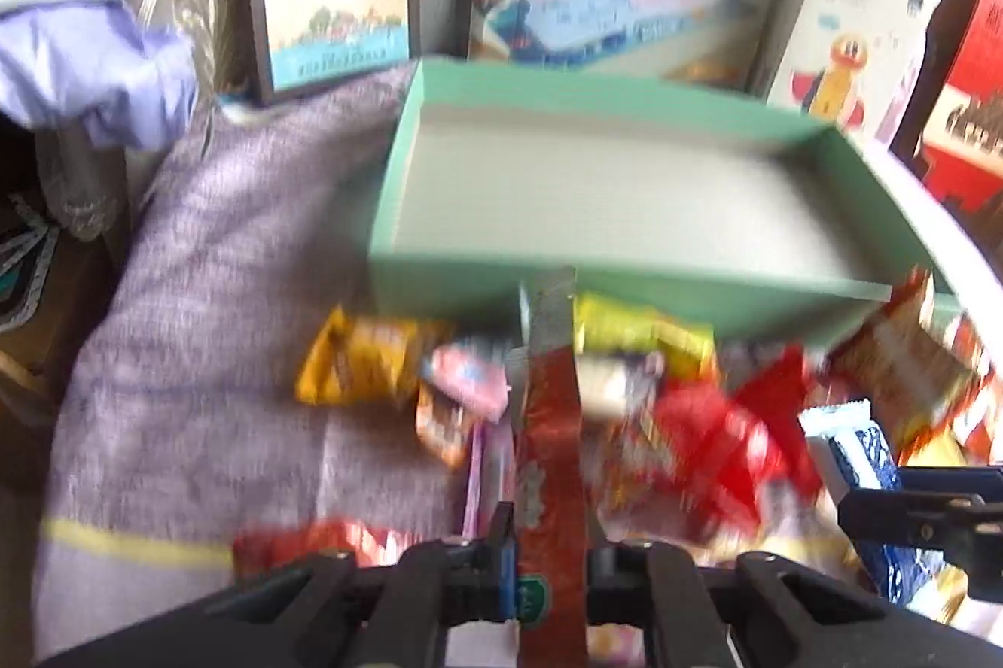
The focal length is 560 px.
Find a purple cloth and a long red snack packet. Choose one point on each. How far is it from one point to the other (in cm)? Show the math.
Purple cloth: at (220, 366), depth ≈ 26.8 cm
Long red snack packet: at (551, 441), depth ≈ 13.4 cm
Gap in the image plane ≈ 17.7 cm
Depth gap = 26.8 - 13.4 = 13.4 cm
Distance = √(gap in the image plane² + depth gap²) = √(17.7² + 13.4²) = 22.2 cm
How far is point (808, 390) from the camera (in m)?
0.275
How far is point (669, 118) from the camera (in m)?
0.440
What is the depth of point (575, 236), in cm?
35.8
